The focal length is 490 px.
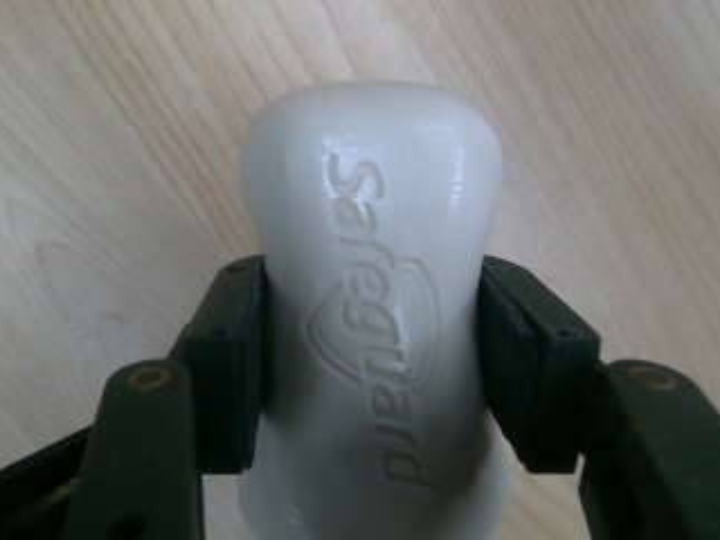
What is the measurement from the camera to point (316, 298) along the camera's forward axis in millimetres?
84

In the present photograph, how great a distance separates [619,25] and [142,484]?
17.4cm

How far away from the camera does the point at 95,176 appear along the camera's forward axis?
0.478 feet

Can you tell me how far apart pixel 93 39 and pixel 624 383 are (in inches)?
6.26

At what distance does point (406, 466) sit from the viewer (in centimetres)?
8.4

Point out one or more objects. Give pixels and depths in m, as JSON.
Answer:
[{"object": "white soap bar", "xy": [372, 327], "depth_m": 0.083}]

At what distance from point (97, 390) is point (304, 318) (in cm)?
11.0

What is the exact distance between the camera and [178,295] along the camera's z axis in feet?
0.504

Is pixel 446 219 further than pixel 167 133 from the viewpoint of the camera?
No

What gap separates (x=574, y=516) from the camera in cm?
17.8

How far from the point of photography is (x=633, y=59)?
15.4 centimetres

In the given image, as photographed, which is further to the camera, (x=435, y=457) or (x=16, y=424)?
(x=16, y=424)

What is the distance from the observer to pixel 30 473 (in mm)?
59

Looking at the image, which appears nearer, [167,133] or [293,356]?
[293,356]

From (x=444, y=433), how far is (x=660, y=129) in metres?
0.130

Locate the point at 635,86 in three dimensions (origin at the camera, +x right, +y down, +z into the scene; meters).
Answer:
(0.085, -0.057, 0.156)

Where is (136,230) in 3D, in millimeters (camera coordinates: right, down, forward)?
(-70, -12, 149)

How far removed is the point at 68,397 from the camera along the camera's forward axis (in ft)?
0.511
